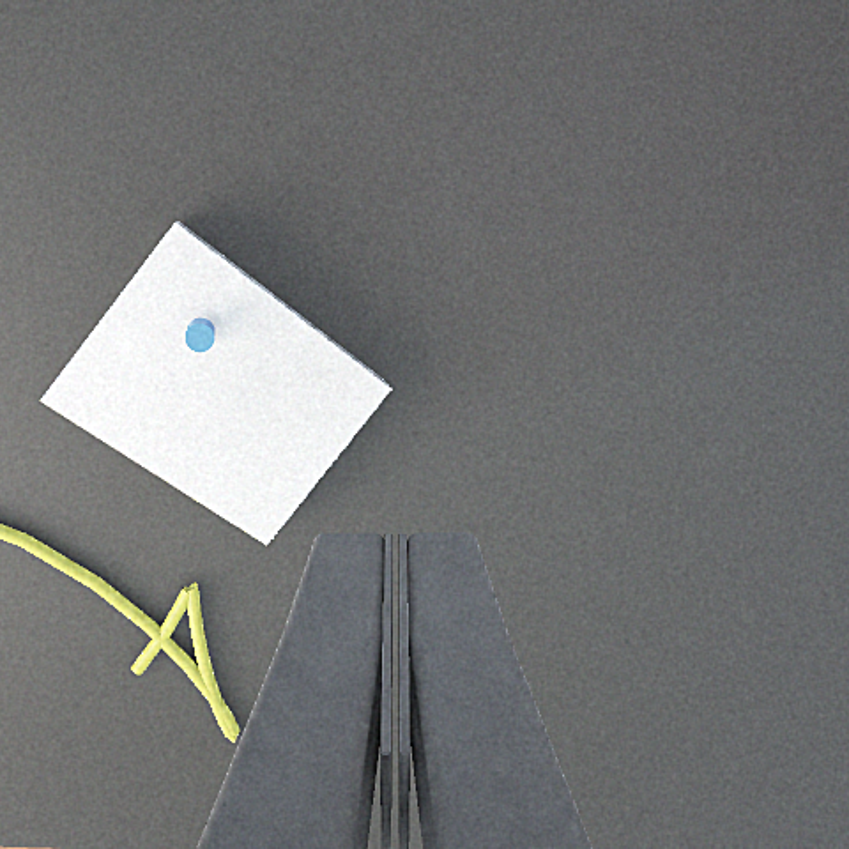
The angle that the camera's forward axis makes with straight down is 21°.
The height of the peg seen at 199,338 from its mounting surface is 0.5 inches.
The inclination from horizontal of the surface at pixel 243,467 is 0°.
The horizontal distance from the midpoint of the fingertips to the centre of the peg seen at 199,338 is 1.2 inches.
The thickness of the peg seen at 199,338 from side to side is 0.3 inches.
